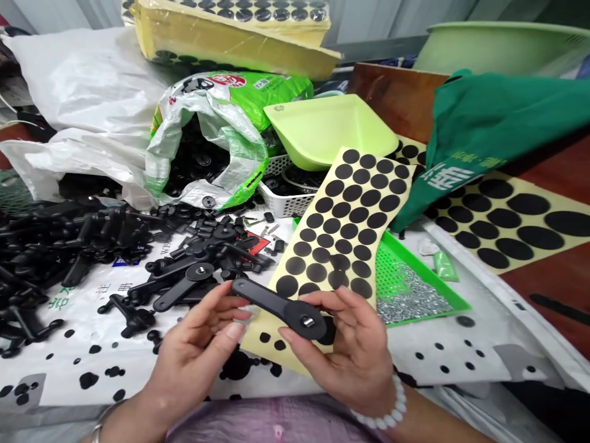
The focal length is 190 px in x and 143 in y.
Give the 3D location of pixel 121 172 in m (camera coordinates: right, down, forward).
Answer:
(-0.282, -0.107, 0.255)

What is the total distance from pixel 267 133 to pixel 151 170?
0.277 m

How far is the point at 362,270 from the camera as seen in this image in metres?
0.332

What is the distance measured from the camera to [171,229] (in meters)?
0.366

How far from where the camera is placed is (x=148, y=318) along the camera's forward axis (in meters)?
0.235

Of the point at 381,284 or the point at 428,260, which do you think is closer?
the point at 381,284

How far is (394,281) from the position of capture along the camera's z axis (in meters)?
0.345

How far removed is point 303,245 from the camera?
0.337 meters

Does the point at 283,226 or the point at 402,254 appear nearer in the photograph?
the point at 402,254

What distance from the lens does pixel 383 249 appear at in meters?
0.394

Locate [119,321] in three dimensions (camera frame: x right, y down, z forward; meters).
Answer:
(-0.266, 0.206, 0.240)

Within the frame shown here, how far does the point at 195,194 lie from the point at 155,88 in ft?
1.036

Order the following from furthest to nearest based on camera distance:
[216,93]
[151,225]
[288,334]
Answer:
[151,225] → [216,93] → [288,334]

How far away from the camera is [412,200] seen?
0.361 m

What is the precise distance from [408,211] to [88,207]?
1.868 ft

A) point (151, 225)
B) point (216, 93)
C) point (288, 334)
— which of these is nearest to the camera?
point (288, 334)

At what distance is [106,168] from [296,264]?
0.363 metres

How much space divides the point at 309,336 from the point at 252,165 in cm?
34.1

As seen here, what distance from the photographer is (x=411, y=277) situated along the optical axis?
353 mm

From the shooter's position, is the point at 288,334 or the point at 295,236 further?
the point at 295,236

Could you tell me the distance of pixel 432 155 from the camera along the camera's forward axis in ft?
1.172

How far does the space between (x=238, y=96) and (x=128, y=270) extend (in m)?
0.496

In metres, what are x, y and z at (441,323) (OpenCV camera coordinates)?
(0.191, 0.184, 0.318)
